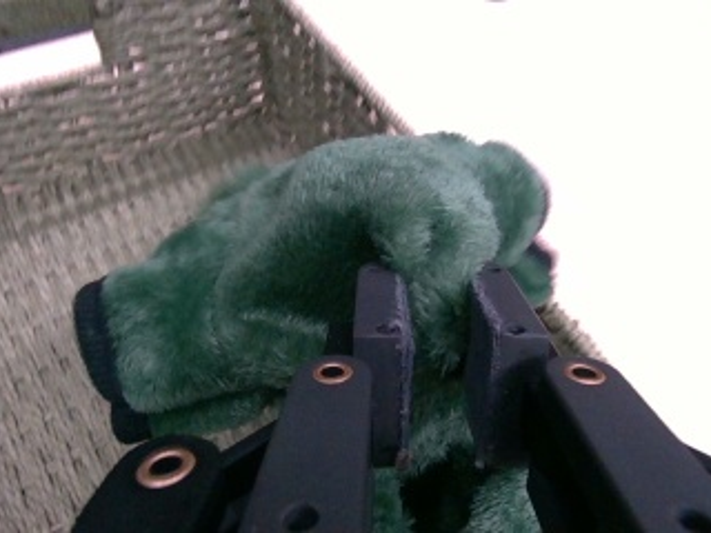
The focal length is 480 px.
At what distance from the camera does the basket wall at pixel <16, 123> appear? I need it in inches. From the lens, the basket wall at pixel <16, 123> is about 10.7 in away.
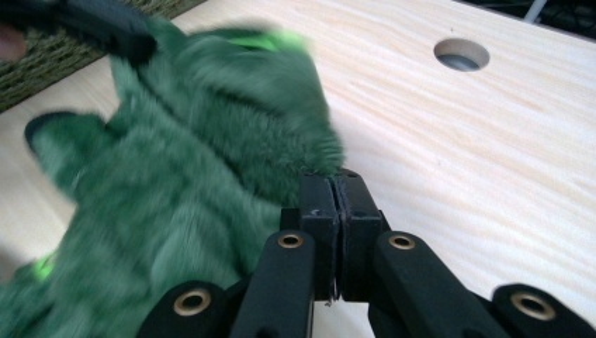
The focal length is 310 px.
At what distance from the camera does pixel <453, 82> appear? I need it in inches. From the lens, pixel <453, 82> is about 10.5 in away.
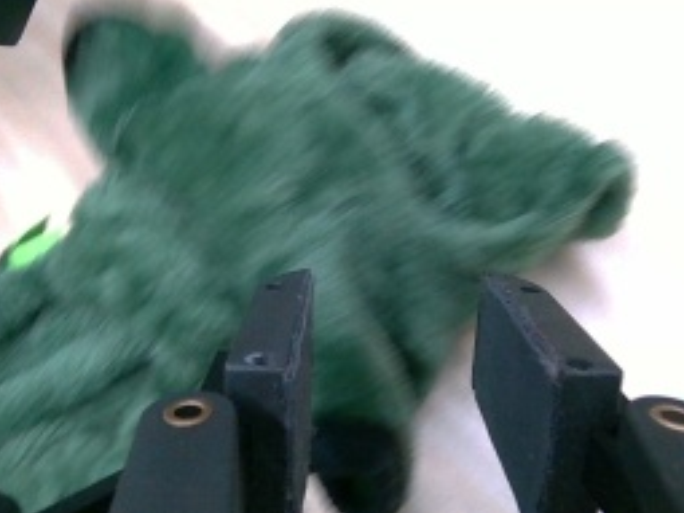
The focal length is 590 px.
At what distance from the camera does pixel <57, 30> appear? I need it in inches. From the lens, pixel <57, 30> is about 10.7 in away.
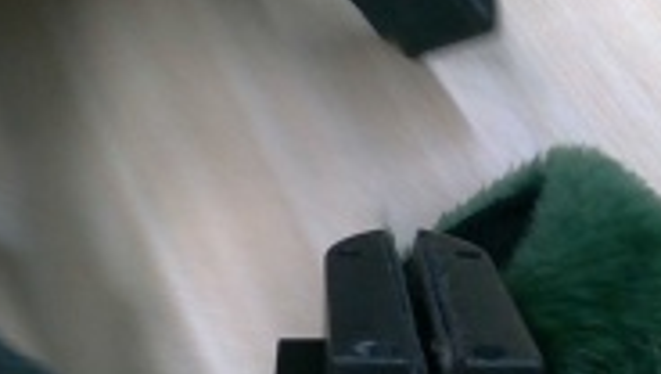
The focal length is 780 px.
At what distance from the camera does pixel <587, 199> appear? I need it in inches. From the lens, pixel <587, 199> is about 3.3 in away.
